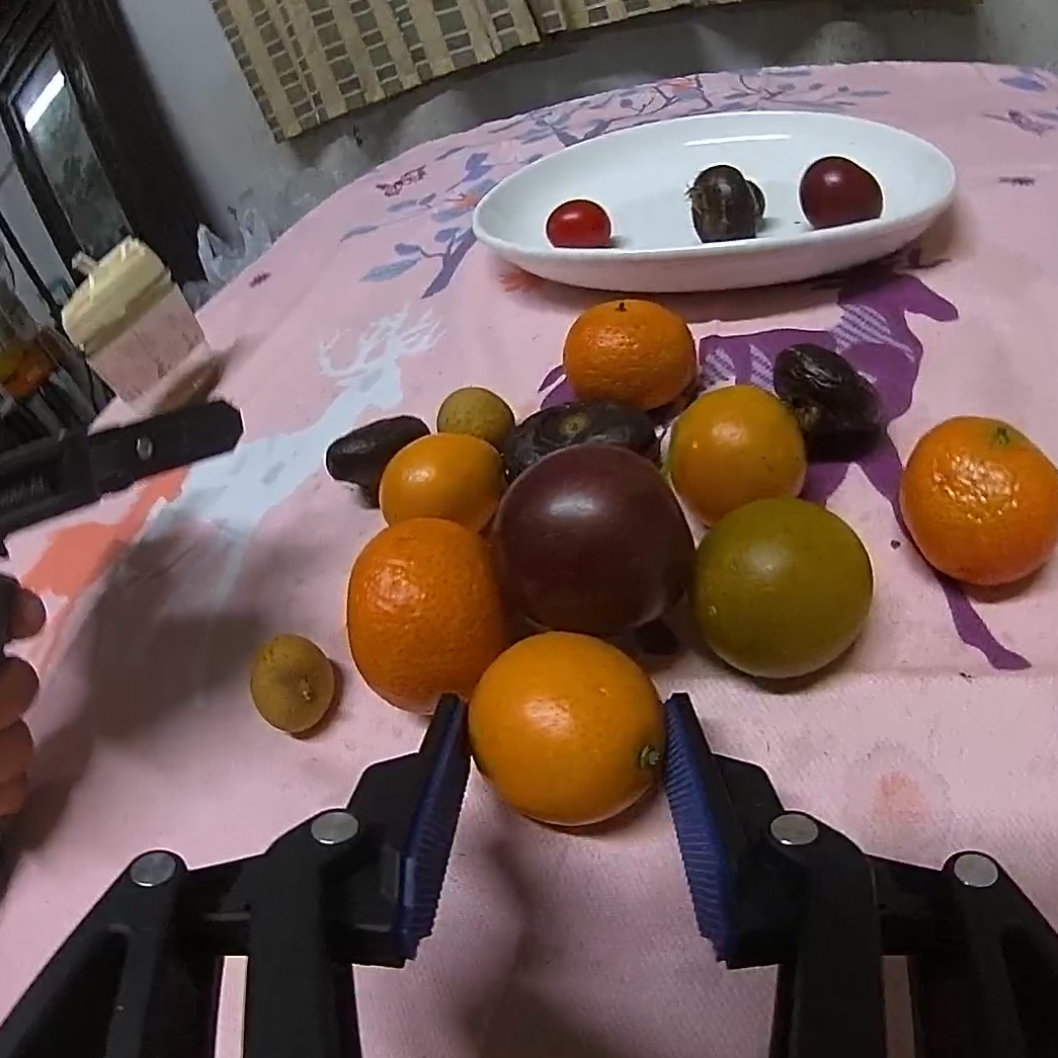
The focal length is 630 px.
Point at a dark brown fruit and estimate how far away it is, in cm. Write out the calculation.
Location: (593, 538)
Endpoints: (550, 454), (628, 630)
Apparent size = √((628 − 550)² + (630 − 454)²) = 193 px
Actual size ≈ 3.8 cm
Distance from the camera = focal length × actual size ÷ apparent size = 630 × 3.8 ÷ 193 = 12.4 cm
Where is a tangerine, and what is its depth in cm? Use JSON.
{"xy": [424, 597], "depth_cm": 12.7}
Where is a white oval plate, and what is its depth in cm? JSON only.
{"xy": [639, 172], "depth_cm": 35.3}
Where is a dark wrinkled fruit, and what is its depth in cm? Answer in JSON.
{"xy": [824, 392], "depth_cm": 15.2}
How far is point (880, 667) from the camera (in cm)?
12.5
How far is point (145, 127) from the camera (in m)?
1.03
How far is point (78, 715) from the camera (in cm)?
19.9
